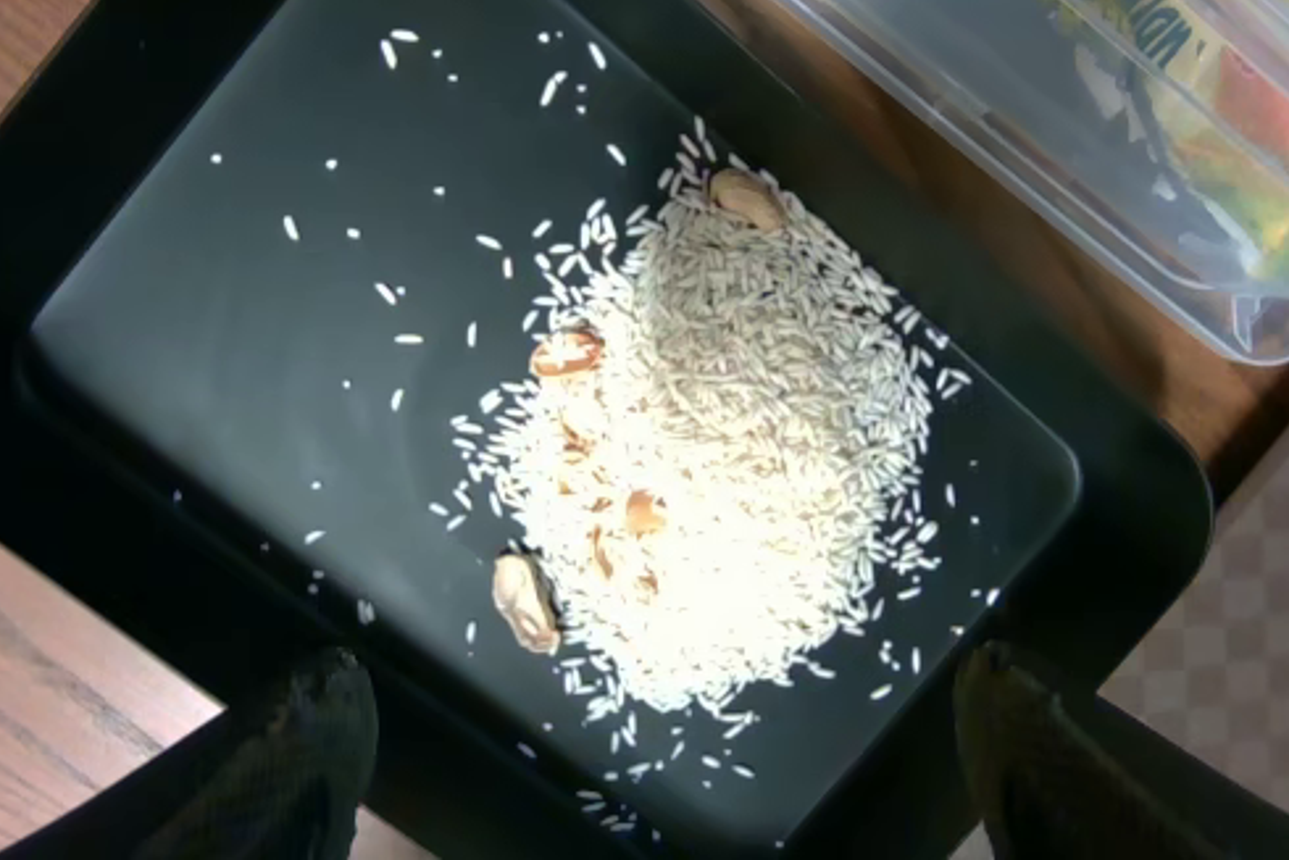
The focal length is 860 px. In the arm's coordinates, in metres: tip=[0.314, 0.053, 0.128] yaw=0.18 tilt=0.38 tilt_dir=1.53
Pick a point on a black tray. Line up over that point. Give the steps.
Black tray: at (6, 414)
Going straight down, the gripper lands at: (611, 476)
Offset right in the picture ≈ -0.152 m
Offset up in the picture ≈ 0.016 m
Picture right, in the arm's axes = (cos(yaw), sin(yaw)) = (cos(0.18), sin(0.18)) = (0.984, 0.179)
Picture up, in the arm's axes = (-sin(yaw), cos(yaw)) = (-0.179, 0.984)
Move = offset right * picture right + offset up * picture up = -0.152 * (0.984, 0.179) + 0.016 * (-0.179, 0.984) = (-0.152, -0.011) m
New position = tip + move = (0.314, 0.053) + (-0.152, -0.011) = (0.162, 0.042) m
Length of the move = sqrt((-0.152)^2 + (-0.011)^2) = 0.152 m
Lined up before the move (within 0.02 m)? 0.152 >= 0.02, so no
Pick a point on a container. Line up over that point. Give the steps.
Container: at (1077, 35)
Going straight down, the gripper lands at: (611, 476)
Offset right in the picture ≈ 0.099 m
Offset up in the picture ≈ 0.104 m
Picture right, in the arm's axes = (cos(yaw), sin(yaw)) = (cos(0.18), sin(0.18)) = (0.984, 0.179)
Picture up, in the arm's axes = (-sin(yaw), cos(yaw)) = (-0.179, 0.984)
Move = offset right * picture right + offset up * picture up = 0.099 * (0.984, 0.179) + 0.104 * (-0.179, 0.984) = (0.079, 0.120) m
New position = tip + move = (0.314, 0.053) + (0.079, 0.120) = (0.393, 0.173) m
Length of the move = sqrt(0.079^2 + 0.120^2) = 0.144 m
Lined up before the move (within 0.02 m)? 0.144 >= 0.02, so no
